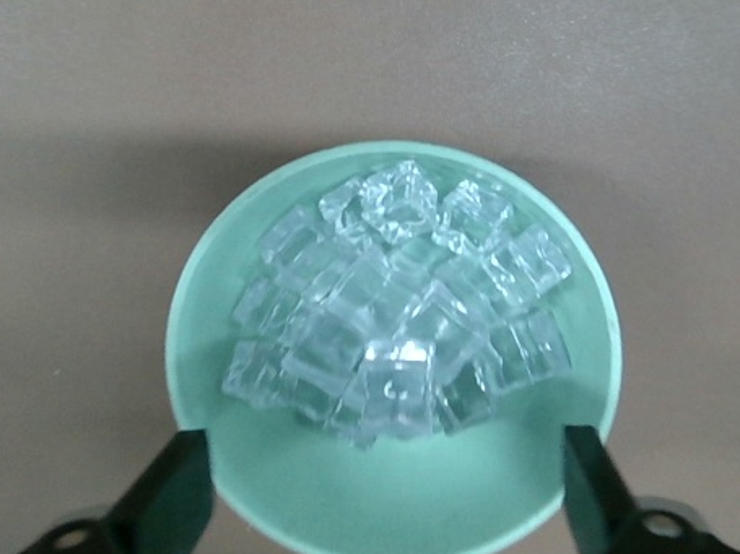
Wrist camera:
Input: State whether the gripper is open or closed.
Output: Open
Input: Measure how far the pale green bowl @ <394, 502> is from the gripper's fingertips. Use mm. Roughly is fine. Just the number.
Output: 59
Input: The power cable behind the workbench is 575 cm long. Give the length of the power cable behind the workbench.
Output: 575 cm
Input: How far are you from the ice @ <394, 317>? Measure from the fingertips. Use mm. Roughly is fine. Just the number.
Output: 53
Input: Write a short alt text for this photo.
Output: Clear ice-like cubes in a pale green bowl between two dark gripper fingers.
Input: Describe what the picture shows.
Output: A round mint-green bowl holding a pile of clear, ice-like cubes sits on a plain grayish-brown surface, with two black gripper fingers at the bottom of the view.
